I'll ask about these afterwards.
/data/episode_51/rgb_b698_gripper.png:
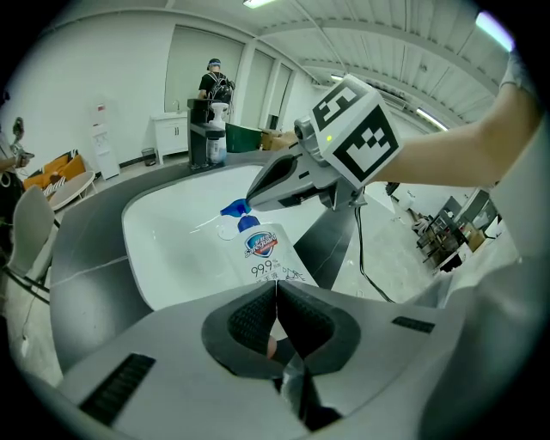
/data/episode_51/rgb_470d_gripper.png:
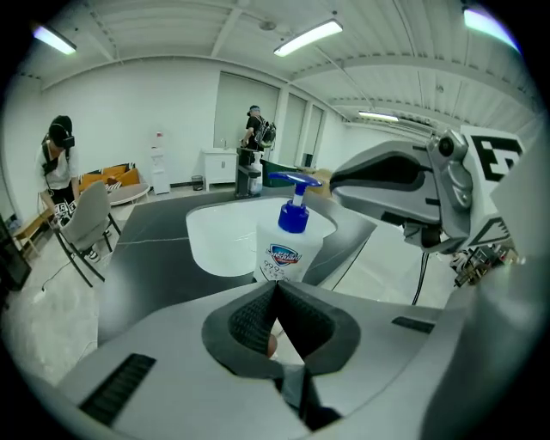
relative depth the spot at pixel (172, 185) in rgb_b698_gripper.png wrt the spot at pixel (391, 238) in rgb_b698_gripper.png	-174.2 cm
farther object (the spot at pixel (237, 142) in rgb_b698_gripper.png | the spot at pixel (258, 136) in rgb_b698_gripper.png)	the spot at pixel (258, 136) in rgb_b698_gripper.png
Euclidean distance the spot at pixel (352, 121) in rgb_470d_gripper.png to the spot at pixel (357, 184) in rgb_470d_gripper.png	672.5 cm
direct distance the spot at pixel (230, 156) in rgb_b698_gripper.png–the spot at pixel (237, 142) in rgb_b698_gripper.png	287.8 cm
